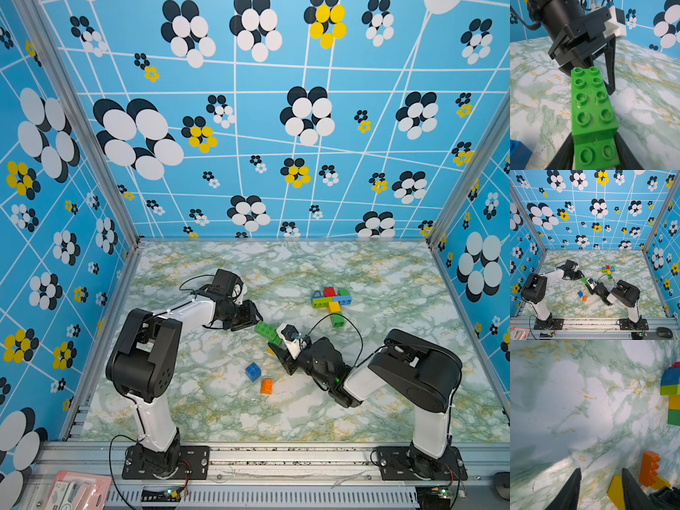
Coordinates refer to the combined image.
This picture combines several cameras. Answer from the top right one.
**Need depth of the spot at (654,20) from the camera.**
About 16.1 inches.

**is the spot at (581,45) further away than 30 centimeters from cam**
No.

